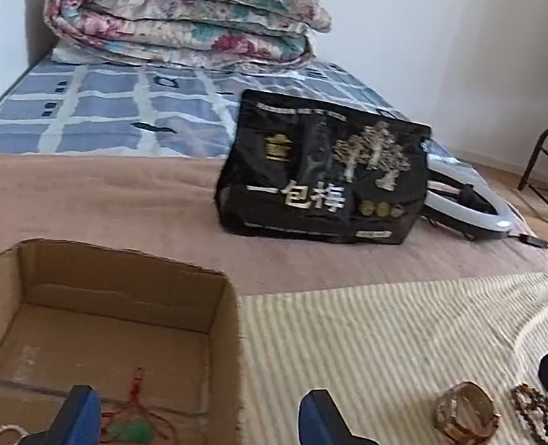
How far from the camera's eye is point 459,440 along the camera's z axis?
0.979 feet

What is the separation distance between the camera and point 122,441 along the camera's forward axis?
9.35 inches

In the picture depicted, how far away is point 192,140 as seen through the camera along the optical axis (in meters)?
0.681

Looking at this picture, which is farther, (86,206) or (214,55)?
(214,55)

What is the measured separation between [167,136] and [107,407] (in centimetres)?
49.8

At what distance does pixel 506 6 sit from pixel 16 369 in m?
2.270

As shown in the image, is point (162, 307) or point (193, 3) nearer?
point (162, 307)

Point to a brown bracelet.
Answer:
[467, 413]

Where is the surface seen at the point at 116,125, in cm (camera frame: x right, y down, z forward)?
(-25.1, -16.5, 68.6)

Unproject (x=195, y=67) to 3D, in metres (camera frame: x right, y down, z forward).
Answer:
(-0.193, -0.417, 1.123)

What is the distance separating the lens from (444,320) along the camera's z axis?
429 mm

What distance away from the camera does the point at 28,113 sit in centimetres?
70.4

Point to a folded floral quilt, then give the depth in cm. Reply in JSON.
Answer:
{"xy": [184, 11], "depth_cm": 103.8}

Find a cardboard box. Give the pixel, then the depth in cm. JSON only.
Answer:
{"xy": [227, 407], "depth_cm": 23.9}

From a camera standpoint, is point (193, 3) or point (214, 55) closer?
point (193, 3)

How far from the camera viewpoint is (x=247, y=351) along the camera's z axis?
1.109 feet

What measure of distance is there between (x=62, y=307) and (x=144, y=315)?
0.066 metres

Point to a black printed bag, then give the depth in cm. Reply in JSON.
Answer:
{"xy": [320, 175], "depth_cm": 47.6}

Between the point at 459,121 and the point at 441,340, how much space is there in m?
1.885

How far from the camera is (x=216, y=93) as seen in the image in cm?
94.6

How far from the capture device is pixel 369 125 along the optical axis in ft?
1.560
